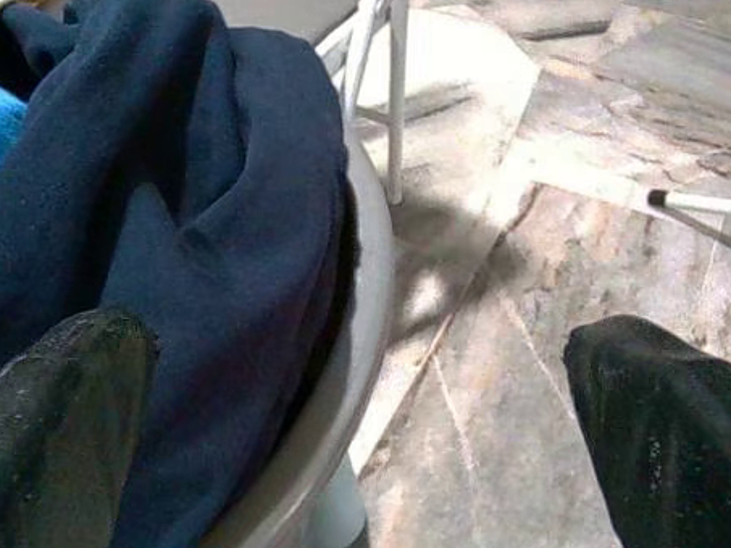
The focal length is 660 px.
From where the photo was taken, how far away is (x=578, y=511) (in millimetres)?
739

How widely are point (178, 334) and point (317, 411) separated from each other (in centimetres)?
4.5

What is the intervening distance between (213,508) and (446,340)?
75.1 centimetres

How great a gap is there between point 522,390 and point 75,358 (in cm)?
80.4

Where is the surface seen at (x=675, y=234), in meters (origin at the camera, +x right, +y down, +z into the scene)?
(0.469, -0.059, 1.015)

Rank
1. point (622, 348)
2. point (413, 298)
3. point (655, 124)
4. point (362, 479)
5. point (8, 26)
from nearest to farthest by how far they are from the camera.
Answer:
point (622, 348) → point (8, 26) → point (362, 479) → point (413, 298) → point (655, 124)

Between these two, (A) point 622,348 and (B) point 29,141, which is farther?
(B) point 29,141

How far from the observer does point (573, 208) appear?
40.68 inches

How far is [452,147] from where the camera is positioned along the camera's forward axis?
1104 mm

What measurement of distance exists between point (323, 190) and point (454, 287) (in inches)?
29.68

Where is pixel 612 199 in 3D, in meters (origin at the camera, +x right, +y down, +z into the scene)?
(0.388, -0.117, 1.053)

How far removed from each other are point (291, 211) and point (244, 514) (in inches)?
3.09

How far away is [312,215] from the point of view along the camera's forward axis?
0.178 m

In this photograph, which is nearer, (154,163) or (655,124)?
(154,163)

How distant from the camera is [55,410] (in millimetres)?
68

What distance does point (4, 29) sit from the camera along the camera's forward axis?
208mm

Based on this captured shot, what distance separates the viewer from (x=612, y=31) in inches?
52.97

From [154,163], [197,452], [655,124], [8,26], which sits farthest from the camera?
[655,124]

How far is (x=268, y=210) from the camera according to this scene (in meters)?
0.172

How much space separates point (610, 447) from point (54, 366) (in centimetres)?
7.3

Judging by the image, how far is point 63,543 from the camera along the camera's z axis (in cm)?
6.9

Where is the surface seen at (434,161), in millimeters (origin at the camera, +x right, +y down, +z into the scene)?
(113, -182, 1080)

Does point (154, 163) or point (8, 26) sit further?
point (8, 26)
